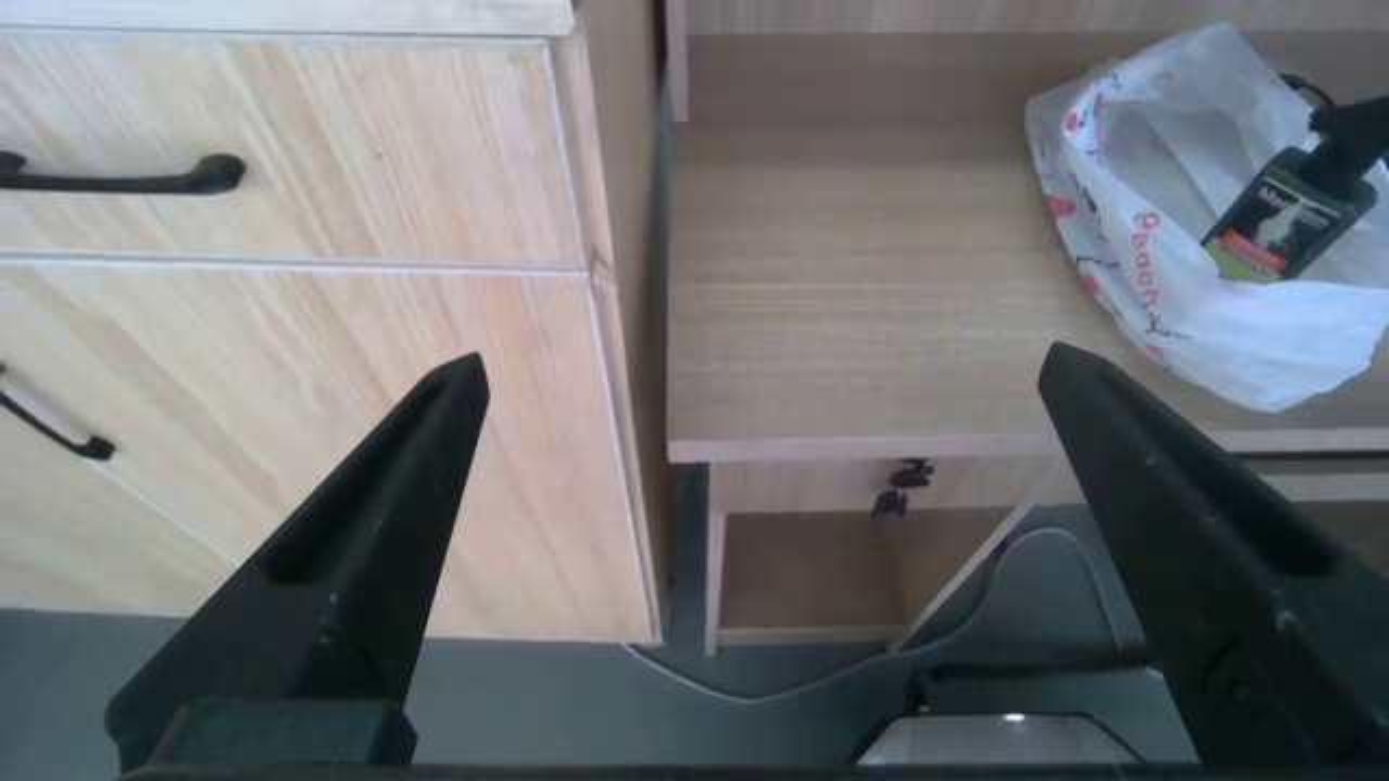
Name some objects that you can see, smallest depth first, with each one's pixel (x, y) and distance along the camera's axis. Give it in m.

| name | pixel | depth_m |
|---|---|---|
| light wood cabinet | [422, 187] | 0.350 |
| black pump bottle | [1301, 202] | 0.467 |
| light wood cabinet | [873, 283] | 0.541 |
| white plastic bag | [1136, 159] | 0.619 |

